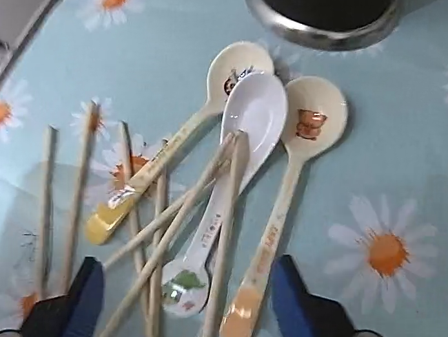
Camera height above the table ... 0.227 m.
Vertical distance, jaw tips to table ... 0.097 m.
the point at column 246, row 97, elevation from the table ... 0.018 m.
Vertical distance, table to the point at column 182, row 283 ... 0.000 m.
